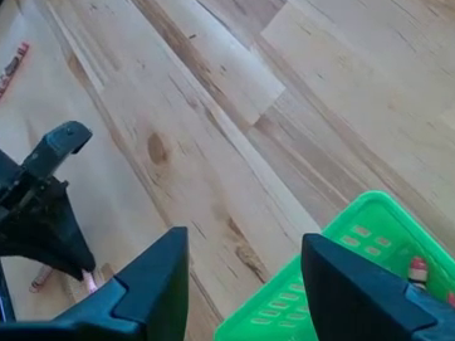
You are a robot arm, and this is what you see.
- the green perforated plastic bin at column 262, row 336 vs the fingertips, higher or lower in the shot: lower
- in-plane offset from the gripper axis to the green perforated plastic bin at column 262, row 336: right 1.3cm / down 10.2cm
